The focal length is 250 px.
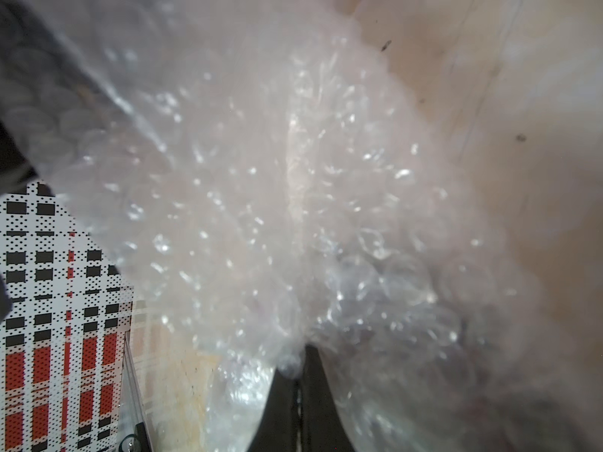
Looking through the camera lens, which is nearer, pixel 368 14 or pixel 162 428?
pixel 368 14

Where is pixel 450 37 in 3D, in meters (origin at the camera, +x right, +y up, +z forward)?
(0.046, 0.054, 0.079)

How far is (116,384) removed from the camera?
1.827 ft

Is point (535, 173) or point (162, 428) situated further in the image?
point (162, 428)

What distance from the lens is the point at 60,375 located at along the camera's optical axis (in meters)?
0.489

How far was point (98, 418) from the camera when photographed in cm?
54.6

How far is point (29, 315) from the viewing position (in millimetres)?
443

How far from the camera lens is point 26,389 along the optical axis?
1.509 ft

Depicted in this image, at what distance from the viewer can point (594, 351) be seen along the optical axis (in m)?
0.057

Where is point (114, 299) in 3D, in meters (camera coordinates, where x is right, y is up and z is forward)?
(-0.395, -0.145, 0.525)

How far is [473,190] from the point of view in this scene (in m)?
0.073

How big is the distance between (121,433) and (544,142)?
745 millimetres

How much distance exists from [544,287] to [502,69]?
2.12 inches

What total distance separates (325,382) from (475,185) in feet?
0.224

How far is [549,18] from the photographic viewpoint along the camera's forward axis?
6.3cm

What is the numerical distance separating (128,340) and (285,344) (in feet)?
1.959

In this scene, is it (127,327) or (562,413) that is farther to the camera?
(127,327)
